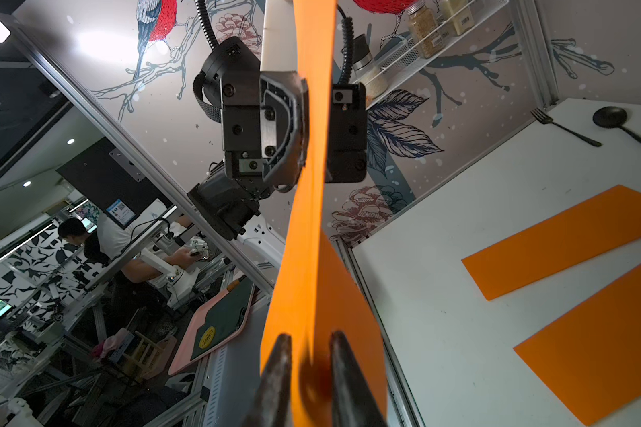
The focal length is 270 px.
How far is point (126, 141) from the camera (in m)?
0.702
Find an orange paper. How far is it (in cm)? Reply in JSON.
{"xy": [620, 215], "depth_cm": 45.8}
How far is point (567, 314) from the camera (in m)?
0.408
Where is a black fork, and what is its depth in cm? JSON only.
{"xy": [540, 115], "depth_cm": 73.7}
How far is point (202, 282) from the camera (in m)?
1.342
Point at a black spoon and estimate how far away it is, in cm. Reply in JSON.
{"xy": [609, 116], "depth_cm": 58.8}
